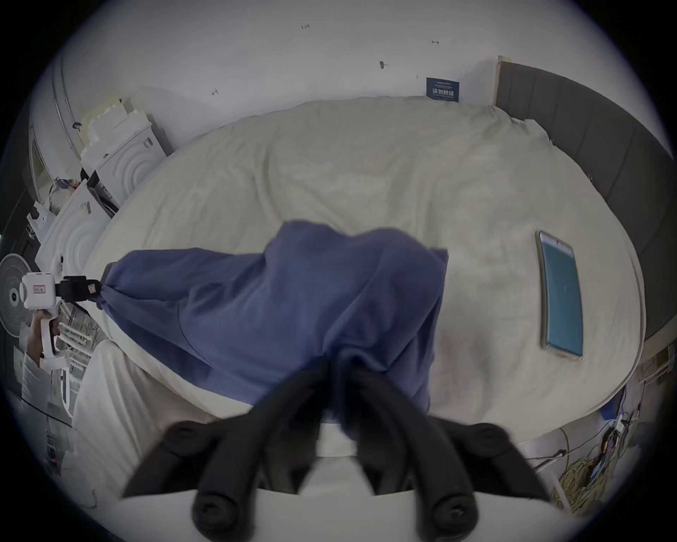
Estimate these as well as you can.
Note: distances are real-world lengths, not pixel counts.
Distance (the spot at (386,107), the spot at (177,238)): 726 mm
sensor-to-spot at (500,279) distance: 166 mm
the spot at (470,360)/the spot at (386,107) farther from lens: the spot at (386,107)
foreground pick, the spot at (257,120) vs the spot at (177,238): the spot at (177,238)
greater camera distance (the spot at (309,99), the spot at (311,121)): the spot at (309,99)
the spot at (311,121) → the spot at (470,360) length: 669 mm
